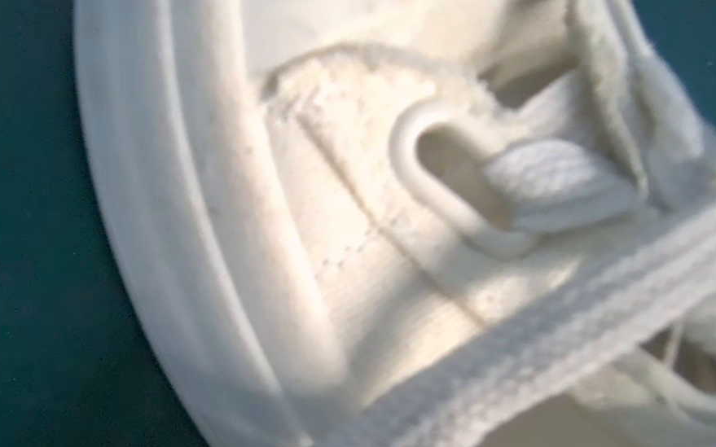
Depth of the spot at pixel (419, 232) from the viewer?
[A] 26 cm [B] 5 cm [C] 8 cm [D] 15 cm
[C]
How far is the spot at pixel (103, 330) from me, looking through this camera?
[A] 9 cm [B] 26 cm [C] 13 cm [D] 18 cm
[A]
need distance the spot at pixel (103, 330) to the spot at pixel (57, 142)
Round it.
3 cm
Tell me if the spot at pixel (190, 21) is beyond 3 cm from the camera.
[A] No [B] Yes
[B]
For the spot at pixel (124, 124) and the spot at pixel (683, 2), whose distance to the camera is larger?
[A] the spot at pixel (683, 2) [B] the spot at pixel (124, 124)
[A]
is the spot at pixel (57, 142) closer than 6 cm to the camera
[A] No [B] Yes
[A]
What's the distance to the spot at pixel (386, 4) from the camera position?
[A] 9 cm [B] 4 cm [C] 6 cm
[A]
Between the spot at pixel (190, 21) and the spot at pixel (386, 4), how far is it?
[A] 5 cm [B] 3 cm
[B]
